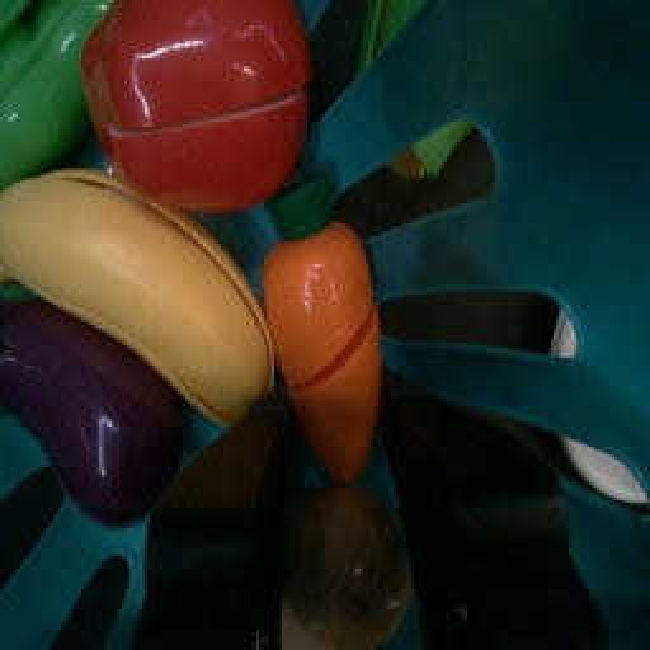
> Measure how far point (212,570) and point (554,506) are from each other. Give it in centimeters. Answer in JSON.
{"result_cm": 6.2}
> How far from the camera would you say point (212,570) is? Give it in centimeters. Answer in JSON.
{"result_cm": 7.0}
> Point (554,506) — depth? Give it in centimeters. Answer in JSON.
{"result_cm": 7.2}
> How far away from the viewer does point (171,577) sit? Give it in centimeters. Answer in JSON.
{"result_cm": 6.9}
